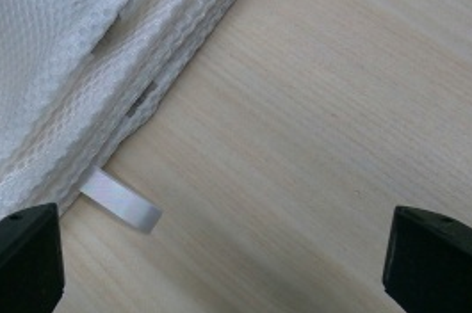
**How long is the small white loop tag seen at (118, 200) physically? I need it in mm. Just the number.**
32

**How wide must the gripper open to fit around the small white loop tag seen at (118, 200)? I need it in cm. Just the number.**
1.1

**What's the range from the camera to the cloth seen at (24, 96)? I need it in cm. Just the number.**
15.2

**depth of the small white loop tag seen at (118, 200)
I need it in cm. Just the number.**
14.4

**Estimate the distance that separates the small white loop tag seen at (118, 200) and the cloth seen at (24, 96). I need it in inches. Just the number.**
2.2

